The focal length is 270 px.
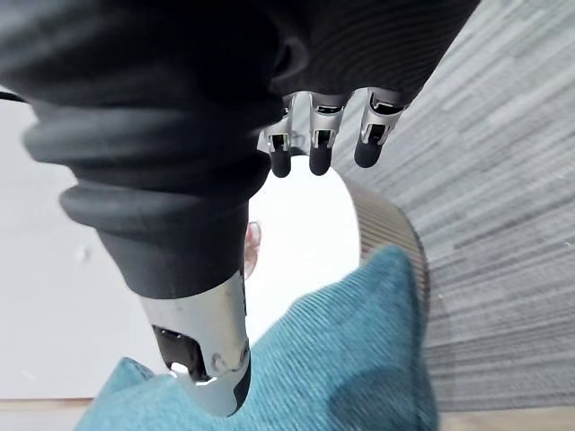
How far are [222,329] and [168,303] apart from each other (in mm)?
18

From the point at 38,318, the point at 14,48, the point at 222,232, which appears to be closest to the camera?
the point at 14,48

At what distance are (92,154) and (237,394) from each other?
0.278ft

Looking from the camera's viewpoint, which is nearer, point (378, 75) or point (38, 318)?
point (378, 75)

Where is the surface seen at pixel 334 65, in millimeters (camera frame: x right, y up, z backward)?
(14, 42, -70)

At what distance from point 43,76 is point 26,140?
17 millimetres

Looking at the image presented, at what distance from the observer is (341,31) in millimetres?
58

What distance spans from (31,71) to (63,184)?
52.61 inches

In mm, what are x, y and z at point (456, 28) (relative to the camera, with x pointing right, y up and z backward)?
(44, 49, -67)

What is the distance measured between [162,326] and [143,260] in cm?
2.2

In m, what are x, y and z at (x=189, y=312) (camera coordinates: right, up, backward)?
(-0.024, -0.022, -0.070)

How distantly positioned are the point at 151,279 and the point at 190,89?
0.04 m

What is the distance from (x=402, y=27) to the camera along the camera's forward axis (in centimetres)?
6.1

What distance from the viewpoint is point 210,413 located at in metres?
0.09

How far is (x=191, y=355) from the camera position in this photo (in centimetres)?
7.7

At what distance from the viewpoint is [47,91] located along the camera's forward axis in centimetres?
4.0

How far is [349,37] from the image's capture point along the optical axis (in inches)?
2.39

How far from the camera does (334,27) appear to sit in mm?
57

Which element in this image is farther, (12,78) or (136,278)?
(136,278)

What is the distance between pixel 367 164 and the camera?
0.18m

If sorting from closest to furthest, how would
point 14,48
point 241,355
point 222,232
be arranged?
1. point 14,48
2. point 222,232
3. point 241,355

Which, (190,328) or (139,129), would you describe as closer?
(139,129)

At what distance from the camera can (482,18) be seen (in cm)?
72.3
